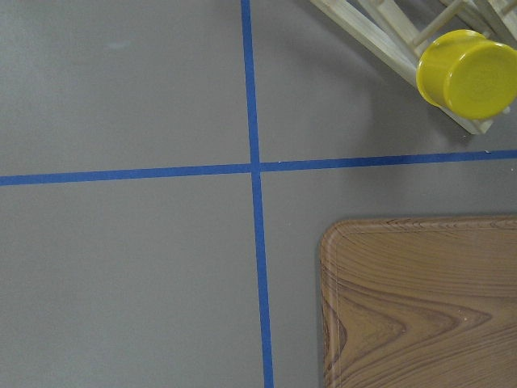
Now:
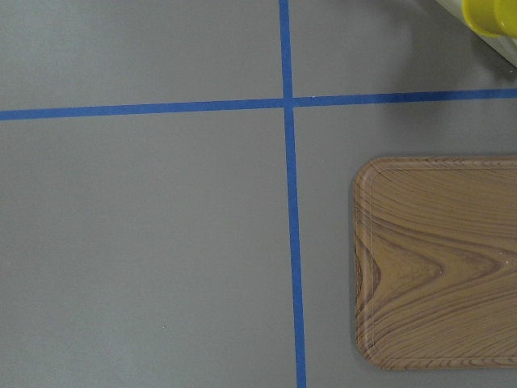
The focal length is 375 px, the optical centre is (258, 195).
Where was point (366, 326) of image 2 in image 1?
[334, 386]
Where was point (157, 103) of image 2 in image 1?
[126, 169]
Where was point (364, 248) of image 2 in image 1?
[331, 309]
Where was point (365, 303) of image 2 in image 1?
[333, 363]
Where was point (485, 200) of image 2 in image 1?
[443, 260]
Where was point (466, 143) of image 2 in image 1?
[425, 204]
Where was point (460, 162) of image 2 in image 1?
[419, 225]
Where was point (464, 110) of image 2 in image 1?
[422, 173]
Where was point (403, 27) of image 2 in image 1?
[363, 94]
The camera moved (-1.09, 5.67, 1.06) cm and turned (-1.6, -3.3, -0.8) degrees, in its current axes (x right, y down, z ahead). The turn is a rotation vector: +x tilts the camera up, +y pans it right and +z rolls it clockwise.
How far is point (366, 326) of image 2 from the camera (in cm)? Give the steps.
Same point in image 1: (334, 386)
Lens distortion: small
Corrected for the turn = (334, 386) rotated by (1.6, 3.3, 0.8) degrees = (353, 377)
Shift in y = 377 - 326 = 51 px
Pixels from centre = 377 - 195 = 182 px
Depth = (focal length · move down - pixels from centre · move ahead) / shift = (375 · 5.67 - 182 · 1.06) / 51 = (2126.25 - 192.92) / 51 = 1933.33 / 51 = 37.9 cm
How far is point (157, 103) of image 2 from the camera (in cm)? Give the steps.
Same point in image 1: (126, 169)
Lens distortion: small
Corrected for the turn = (126, 169) rotated by (1.6, 3.3, 0.8) degrees = (150, 157)
Shift in y = 157 - 103 = 54 px
Pixels from centre = 157 - 195 = -38 px
Depth = (focal length · move down - pixels from centre · move ahead) / shift = (375 · 5.67 - (-38) · 1.06) / 54 = (2126.25 - (-40.28)) / 54 = 2166.53 / 54 = 40.1 cm
